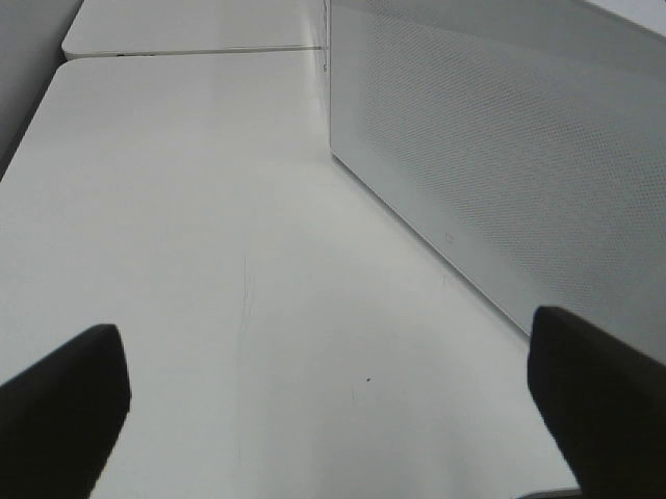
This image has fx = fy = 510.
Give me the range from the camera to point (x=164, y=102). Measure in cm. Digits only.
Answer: 62.1
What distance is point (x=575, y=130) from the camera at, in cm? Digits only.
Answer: 28.1
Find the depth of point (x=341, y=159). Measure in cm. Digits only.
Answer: 53.1
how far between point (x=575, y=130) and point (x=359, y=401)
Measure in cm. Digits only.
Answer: 23.3
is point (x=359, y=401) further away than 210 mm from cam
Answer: Yes
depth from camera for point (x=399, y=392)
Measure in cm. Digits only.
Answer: 38.1
